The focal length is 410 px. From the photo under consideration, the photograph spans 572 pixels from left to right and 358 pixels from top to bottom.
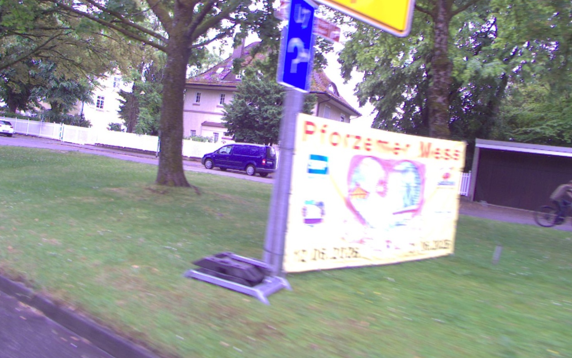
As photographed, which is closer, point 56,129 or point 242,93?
point 242,93

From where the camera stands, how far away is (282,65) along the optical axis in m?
4.05

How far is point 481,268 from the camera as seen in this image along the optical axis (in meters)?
6.26

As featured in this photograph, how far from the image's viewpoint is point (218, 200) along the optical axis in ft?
33.1

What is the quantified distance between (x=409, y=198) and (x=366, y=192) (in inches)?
38.0

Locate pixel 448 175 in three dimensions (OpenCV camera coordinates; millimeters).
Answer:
(2553, -54, 6541)

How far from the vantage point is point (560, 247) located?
9101 millimetres

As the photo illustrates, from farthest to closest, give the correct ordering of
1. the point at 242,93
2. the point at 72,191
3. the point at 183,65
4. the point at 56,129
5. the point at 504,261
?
1. the point at 56,129
2. the point at 242,93
3. the point at 183,65
4. the point at 72,191
5. the point at 504,261

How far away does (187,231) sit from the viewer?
675 centimetres

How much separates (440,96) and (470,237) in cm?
422

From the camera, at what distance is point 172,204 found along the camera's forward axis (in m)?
9.07

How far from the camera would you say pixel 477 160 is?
23.0 m

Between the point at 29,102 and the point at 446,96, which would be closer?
the point at 446,96

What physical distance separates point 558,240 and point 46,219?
10.3 m

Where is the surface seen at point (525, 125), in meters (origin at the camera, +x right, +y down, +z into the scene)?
(18.09, -3.94, 31.64)

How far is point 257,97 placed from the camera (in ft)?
94.3

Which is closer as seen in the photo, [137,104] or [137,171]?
[137,171]

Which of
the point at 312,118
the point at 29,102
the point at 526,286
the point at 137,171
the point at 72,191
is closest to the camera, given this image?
the point at 312,118

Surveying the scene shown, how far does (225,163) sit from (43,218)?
58.9 feet

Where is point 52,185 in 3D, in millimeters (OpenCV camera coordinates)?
(-5689, 163, 9799)

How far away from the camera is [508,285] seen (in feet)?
18.0

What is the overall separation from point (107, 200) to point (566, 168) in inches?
940

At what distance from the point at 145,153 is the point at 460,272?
1227 inches
